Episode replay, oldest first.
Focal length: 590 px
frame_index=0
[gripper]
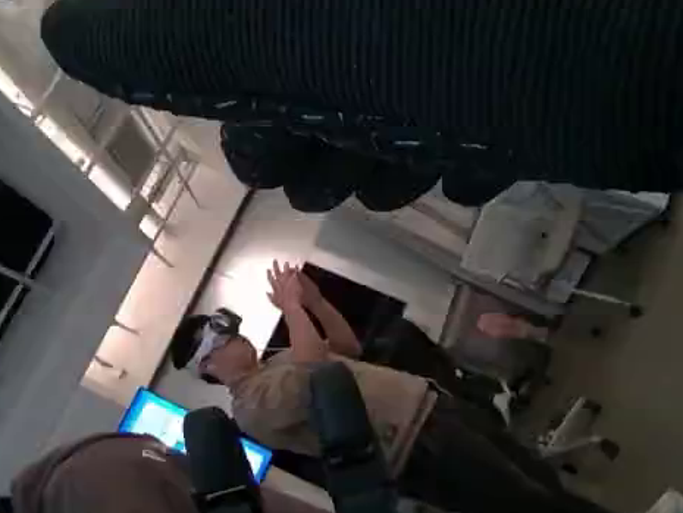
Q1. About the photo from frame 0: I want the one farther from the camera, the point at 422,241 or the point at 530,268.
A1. point at 422,241

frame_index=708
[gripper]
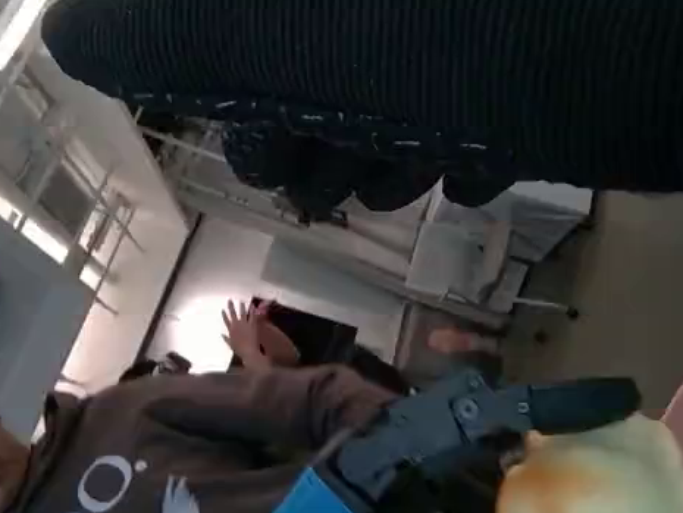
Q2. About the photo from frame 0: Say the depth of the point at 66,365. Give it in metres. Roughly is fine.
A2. 3.3

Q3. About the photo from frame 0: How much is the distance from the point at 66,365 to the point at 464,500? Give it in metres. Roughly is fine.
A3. 2.6

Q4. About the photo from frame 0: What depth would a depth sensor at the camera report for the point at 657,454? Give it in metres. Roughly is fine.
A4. 2.1

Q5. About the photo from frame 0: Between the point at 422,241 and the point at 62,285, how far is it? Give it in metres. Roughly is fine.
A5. 2.5

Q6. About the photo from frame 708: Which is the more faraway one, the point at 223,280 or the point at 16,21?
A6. point at 223,280

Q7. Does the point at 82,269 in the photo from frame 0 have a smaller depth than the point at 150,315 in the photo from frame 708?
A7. yes

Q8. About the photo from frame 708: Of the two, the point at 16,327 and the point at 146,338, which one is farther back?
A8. point at 146,338

